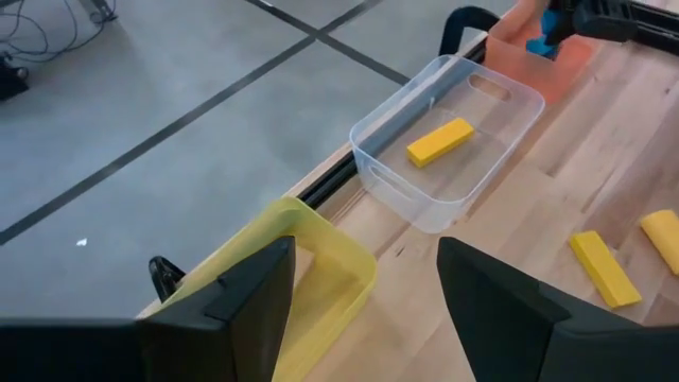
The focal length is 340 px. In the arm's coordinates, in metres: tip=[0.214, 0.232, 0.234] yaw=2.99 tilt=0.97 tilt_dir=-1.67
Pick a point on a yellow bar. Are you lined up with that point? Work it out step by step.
Yellow bar: at (661, 222)
Where the gripper would land if lowered straight down: (375, 372)
Error right in the image ≈ 0.298 m
Error up in the image ≈ 0.127 m
Image right, in the arm's axes = (cos(yaw), sin(yaw)) = (cos(2.99), sin(2.99)) = (-0.989, 0.151)
Image up, in the arm's axes = (-sin(yaw), cos(yaw)) = (-0.151, -0.989)
Move = error right × image right + error up × image up = 0.298 × (-0.989, 0.151) + 0.127 × (-0.151, -0.989) = (-0.314, -0.081) m
New position = tip + move = (0.214, 0.232) + (-0.314, -0.081) = (-0.100, 0.151) m
Length of the move = √((-0.314)² + (-0.081)²) = 0.324 m
Lined up (within 0.02 m)? 0.324 ≥ 0.02, so no
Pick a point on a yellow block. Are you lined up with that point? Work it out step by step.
Yellow block: at (619, 292)
Where the gripper would land if lowered straight down: (375, 372)
Error right in the image ≈ 0.233 m
Error up in the image ≈ 0.061 m
Image right, in the arm's axes = (cos(yaw), sin(yaw)) = (cos(2.99), sin(2.99)) = (-0.989, 0.151)
Image up, in the arm's axes = (-sin(yaw), cos(yaw)) = (-0.151, -0.989)
Move = error right × image right + error up × image up = 0.233 × (-0.989, 0.151) + 0.061 × (-0.151, -0.989) = (-0.240, -0.025) m
New position = tip + move = (0.214, 0.232) + (-0.240, -0.025) = (-0.026, 0.207) m
Length of the move = √((-0.240)² + (-0.025)²) = 0.241 m
Lined up (within 0.02 m)? 0.241 ≥ 0.02, so no
